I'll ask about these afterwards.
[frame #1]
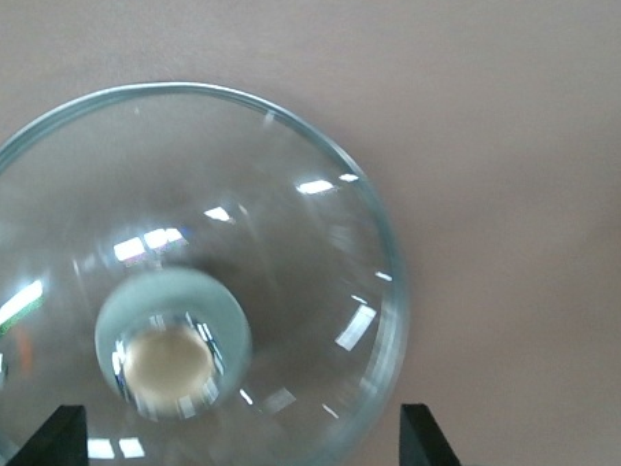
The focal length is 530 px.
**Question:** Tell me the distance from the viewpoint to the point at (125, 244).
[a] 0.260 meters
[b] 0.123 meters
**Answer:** a

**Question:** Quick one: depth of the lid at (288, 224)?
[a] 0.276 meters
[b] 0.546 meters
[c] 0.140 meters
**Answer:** a

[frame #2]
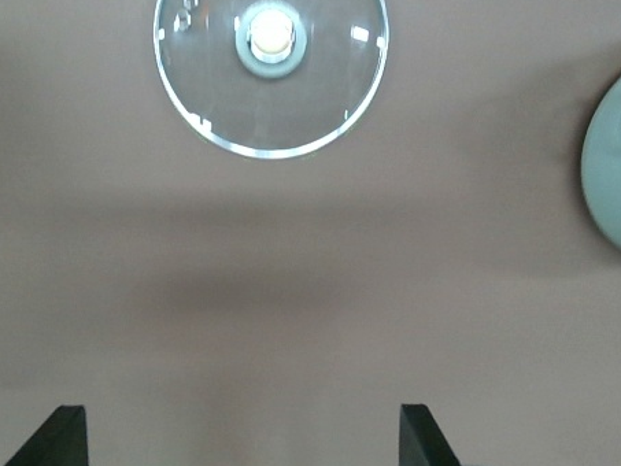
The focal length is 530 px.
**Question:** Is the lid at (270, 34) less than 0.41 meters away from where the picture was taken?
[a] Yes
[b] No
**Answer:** b

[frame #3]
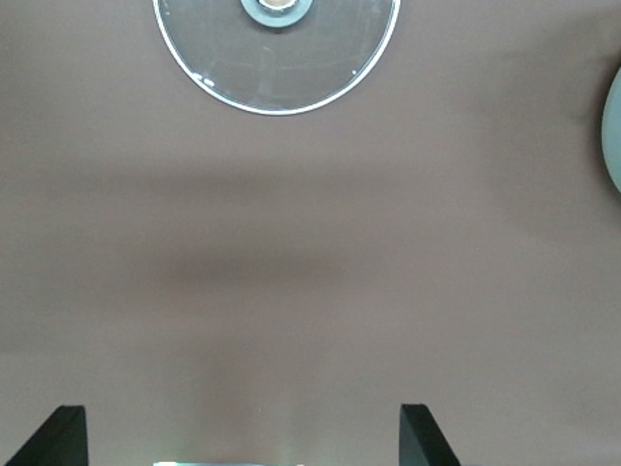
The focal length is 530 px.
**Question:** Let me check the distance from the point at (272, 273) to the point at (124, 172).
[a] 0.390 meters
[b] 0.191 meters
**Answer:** b

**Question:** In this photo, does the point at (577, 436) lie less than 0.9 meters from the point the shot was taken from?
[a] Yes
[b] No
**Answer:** a

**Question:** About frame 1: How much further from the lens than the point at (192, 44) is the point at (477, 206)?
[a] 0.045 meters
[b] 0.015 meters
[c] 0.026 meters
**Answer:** a

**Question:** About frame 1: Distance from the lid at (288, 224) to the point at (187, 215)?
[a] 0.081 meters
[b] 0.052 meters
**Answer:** b

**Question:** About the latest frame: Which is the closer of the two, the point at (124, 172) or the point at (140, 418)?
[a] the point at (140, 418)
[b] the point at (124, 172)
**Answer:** b

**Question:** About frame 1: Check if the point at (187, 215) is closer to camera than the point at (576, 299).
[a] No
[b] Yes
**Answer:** b

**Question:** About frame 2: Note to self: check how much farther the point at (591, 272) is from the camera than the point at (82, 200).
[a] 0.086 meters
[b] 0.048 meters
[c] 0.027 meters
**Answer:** a

